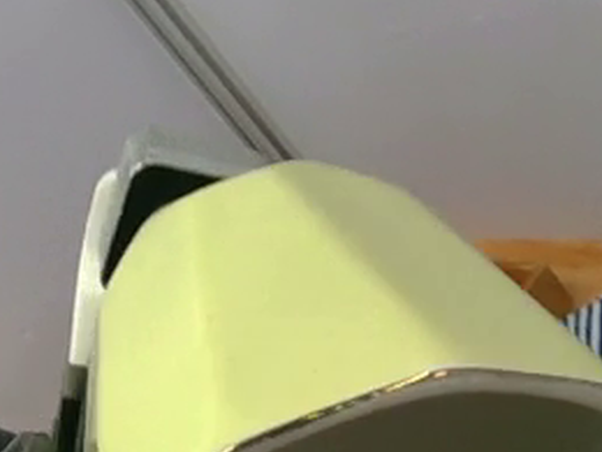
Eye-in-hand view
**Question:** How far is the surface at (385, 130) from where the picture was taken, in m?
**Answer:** 0.861 metres

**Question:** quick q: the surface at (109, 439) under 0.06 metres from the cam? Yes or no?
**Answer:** No

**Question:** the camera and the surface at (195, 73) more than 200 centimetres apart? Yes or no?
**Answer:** No

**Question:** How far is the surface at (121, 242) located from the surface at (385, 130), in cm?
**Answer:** 64.4 centimetres

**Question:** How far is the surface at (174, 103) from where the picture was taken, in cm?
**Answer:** 94.0 centimetres

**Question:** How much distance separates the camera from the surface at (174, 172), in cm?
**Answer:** 23.3 centimetres

